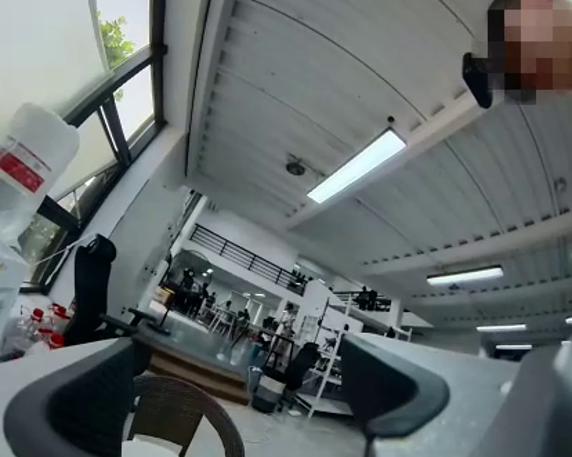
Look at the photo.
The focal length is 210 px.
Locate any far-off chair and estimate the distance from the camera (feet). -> [220, 427], 2 ft
